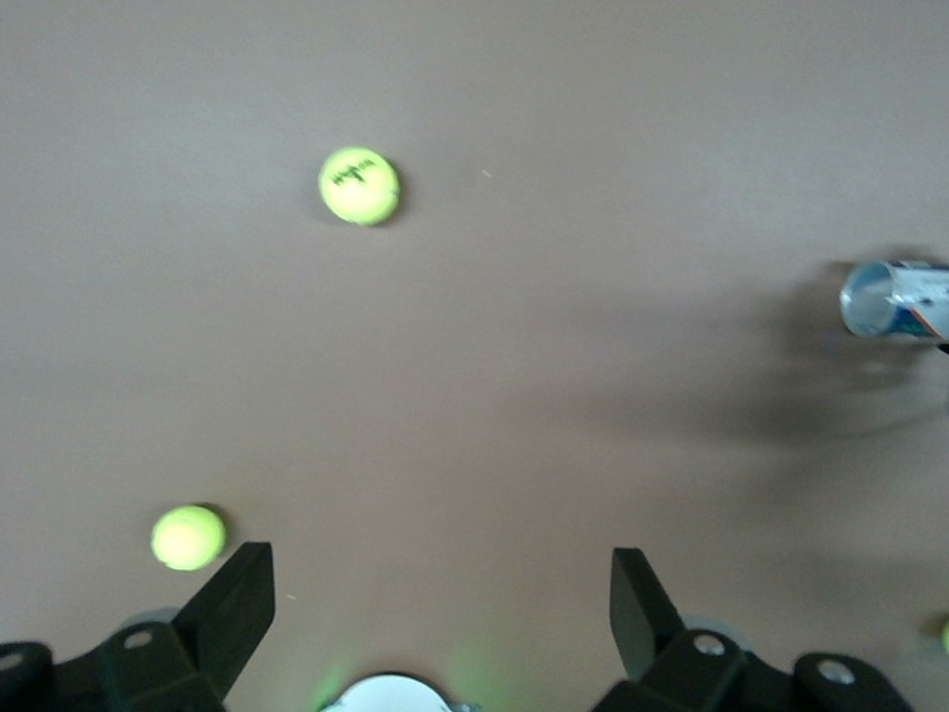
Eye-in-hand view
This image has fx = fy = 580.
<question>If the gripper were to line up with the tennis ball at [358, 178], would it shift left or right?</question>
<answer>Left.</answer>
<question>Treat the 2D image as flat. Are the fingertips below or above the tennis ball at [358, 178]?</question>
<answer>Below.</answer>
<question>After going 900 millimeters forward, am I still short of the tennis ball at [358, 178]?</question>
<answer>Nope.</answer>
